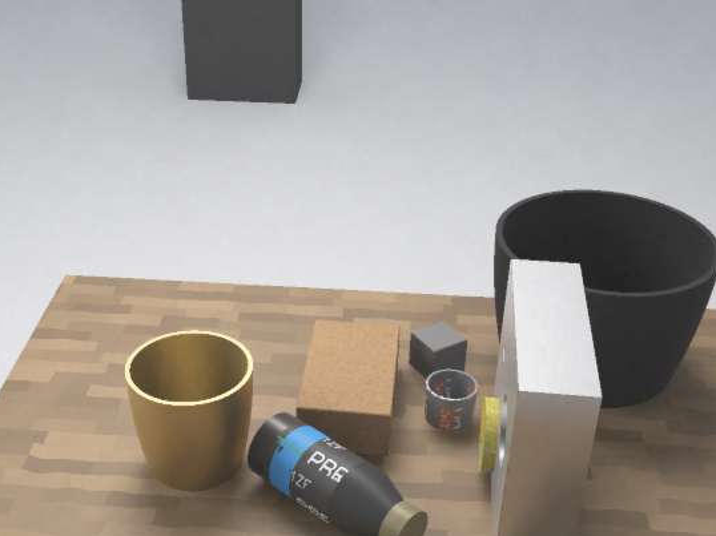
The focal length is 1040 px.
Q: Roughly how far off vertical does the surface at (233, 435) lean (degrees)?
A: 6 deg
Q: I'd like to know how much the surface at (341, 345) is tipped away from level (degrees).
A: 0 deg
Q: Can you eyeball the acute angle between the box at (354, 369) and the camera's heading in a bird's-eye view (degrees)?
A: 4 deg
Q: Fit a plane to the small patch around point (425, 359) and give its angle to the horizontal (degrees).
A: 90 deg
